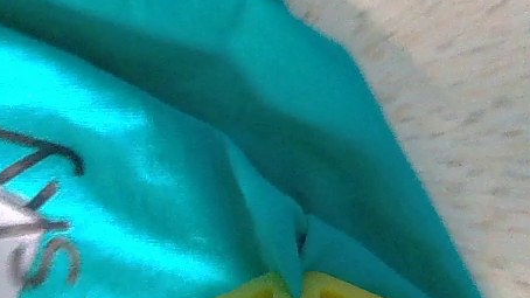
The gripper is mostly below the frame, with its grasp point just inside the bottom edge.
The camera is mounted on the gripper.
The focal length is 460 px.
> Robot, is the shirt at (x=295, y=250) under 20mm from your finger tips? True or false?
true
